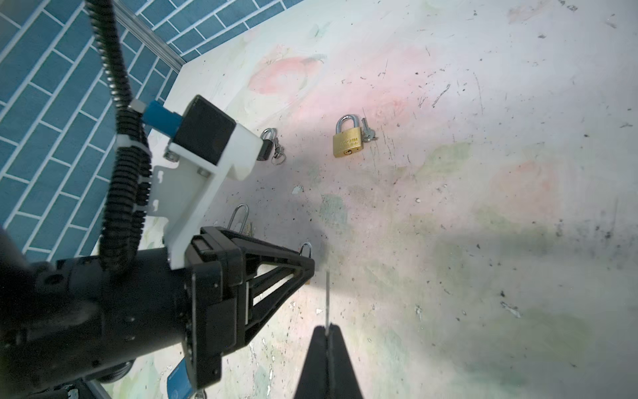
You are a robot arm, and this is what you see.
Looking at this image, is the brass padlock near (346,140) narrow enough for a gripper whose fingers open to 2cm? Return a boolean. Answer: false
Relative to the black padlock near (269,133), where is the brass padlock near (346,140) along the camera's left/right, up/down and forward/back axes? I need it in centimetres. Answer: 11.3cm to the right, 3.6cm down and 9.1cm back
